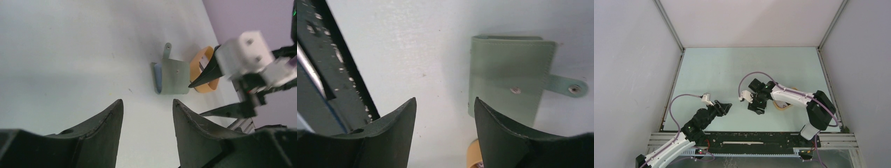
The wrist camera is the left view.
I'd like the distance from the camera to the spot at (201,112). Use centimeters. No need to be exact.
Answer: 43 cm
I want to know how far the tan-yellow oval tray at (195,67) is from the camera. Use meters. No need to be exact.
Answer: 0.41 m
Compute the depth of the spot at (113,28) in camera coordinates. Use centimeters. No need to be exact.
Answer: 30 cm
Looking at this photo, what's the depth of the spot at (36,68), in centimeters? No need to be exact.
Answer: 19 cm
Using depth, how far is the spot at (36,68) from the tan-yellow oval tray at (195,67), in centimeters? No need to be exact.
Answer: 35 cm
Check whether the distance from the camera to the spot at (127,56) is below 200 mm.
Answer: no
